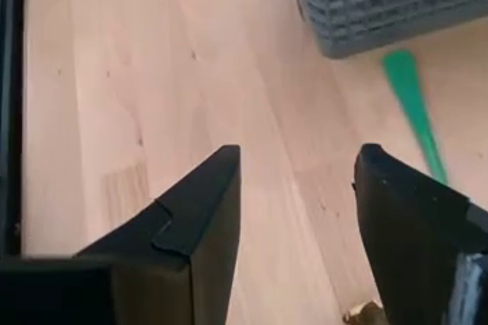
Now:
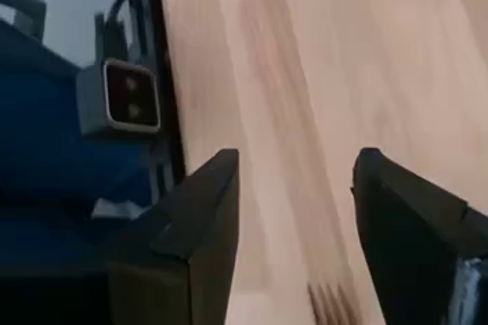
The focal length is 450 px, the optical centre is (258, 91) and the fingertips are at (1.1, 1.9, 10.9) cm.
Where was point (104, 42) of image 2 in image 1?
out of view
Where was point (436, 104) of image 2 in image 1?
[280, 288]
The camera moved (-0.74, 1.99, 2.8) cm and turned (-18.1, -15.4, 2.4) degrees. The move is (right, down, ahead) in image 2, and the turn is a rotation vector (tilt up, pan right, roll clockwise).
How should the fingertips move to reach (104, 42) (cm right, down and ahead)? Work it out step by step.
Match in image 1: out of view, so can't triangulate
Estimated depth ≈ 29.5 cm
Right of the camera = (x − centre x) × depth ÷ focal length = (104 − 258) × 29.5 ÷ 450 = -10.1 cm
Down from the camera = (y − centre y) × depth ÷ focal length = (42 − 91) × 29.5 ÷ 450 = -3.2 cm
Offset = (right, down, depth) − fingertips = (-10.1, -3.2, 29.5) − (1.1, 1.9, 10.9) = (-11.2, -5.1, 18.6) cm
Between the fingers? no
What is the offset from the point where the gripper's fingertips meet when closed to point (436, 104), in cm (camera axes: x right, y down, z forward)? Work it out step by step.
Match in image 1: (280, 288)
Lens distortion: small
Without the rotation = (280, 288) rotated by (18.1, 15.4, -2.4) degrees = (405, 136)
Parallax in y = 136 − 104 = 32 px
Pixels from centre = 136 − 91 = 45 px
Depth = (focal length × move down − pixels from centre × move ahead) ÷ parallax = (450 × 1.99 − 45 × 2.8) ÷ 32 = (895.5 − 126) ÷ 32 = 769.5 ÷ 32 = 24.0 cm
Right of the camera = (x − centre x) × depth ÷ focal length = (436 − 258) × 24.0 ÷ 450 = 9.5 cm
Down from the camera = (y − centre y) × depth ÷ focal length = (104 − 91) × 24.0 ÷ 450 = 0.7 cm
Offset = (right, down, depth) − fingertips = (9.5, 0.7, 24.0) − (1.1, 1.9, 10.9) = (8.4, -1.2, 13.1) cm
Between the fingers? no
